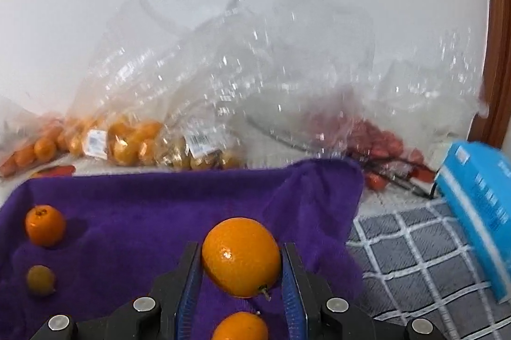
1. Seen from the camera, which direction should I sweep my arm to get from the large orange seen at (241, 258) over to the blue tissue pack seen at (469, 185): left or right?
right
2. If the camera moved only as far as the blue tissue pack seen at (469, 185) is away, would it still fall short of the large orange seen at (241, 258)?
no
3. Would turning the camera left reduce the error in centring the blue tissue pack seen at (469, 185)?
no
4. Suppose a depth sensor's output is colored so far things are bright and near things are dark. Which of the blue tissue pack seen at (469, 185) or the large orange seen at (241, 258) shows up darker?
the large orange
